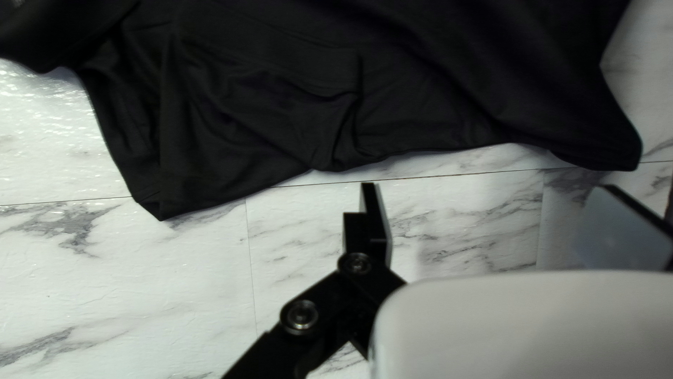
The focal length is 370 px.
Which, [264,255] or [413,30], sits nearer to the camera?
[413,30]

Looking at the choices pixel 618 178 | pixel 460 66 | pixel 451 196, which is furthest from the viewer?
pixel 618 178

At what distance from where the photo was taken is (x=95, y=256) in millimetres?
334

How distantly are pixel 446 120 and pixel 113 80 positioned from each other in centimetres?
29.0

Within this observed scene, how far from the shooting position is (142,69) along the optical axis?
0.299m

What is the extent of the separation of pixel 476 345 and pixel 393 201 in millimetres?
302

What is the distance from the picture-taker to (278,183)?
33.9 centimetres

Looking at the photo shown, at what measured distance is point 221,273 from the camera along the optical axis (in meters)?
0.355

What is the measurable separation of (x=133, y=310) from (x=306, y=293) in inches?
12.40

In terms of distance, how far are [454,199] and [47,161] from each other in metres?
0.372

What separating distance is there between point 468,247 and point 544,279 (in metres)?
0.329

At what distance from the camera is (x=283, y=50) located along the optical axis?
31.0cm

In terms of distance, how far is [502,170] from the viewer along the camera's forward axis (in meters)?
0.375

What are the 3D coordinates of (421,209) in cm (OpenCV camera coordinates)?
(9.6, 1.8, 37.1)

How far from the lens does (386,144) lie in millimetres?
348

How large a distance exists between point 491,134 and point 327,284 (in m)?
0.309

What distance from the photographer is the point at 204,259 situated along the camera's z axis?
1.147ft

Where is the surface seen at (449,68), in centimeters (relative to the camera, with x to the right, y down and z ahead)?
(11.0, -11.0, 32.8)

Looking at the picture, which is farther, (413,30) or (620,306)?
(413,30)

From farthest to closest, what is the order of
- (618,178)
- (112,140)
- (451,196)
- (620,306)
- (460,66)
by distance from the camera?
(618,178), (451,196), (460,66), (112,140), (620,306)

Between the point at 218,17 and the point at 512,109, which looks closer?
the point at 218,17

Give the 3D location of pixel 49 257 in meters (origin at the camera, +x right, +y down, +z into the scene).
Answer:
(-0.245, 0.058, 0.328)

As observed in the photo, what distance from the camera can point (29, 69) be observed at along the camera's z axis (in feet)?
0.886
